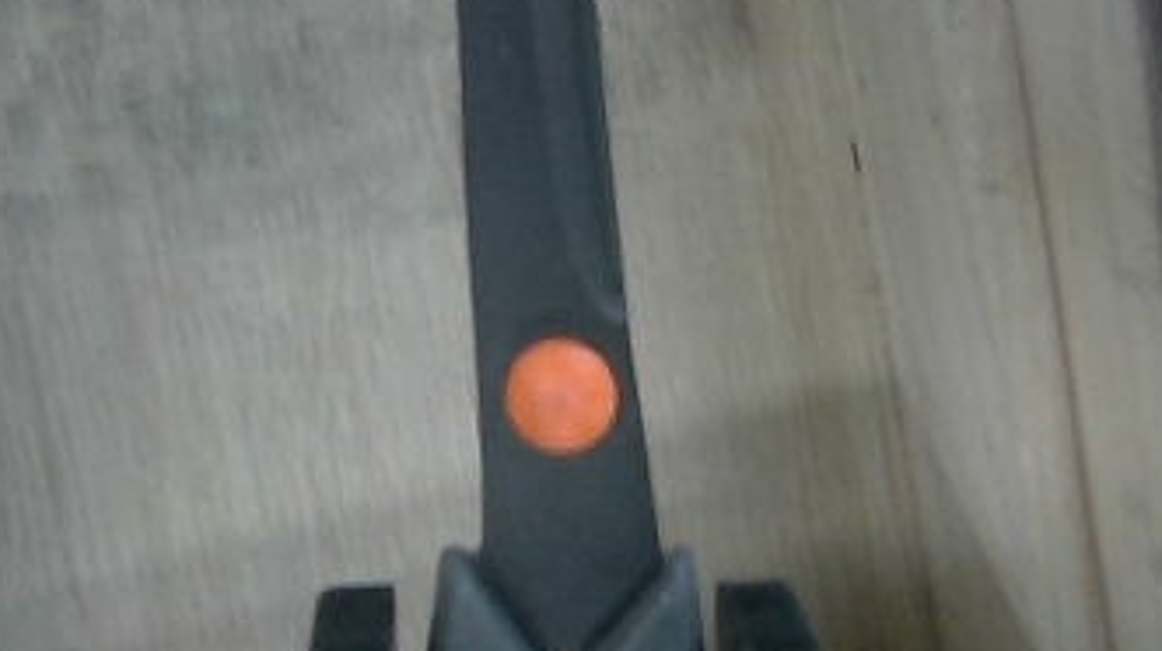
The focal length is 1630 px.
Question: How wide must the gripper open to fit around the orange pivot at x=561, y=393 (millimetres)?
Answer: 11

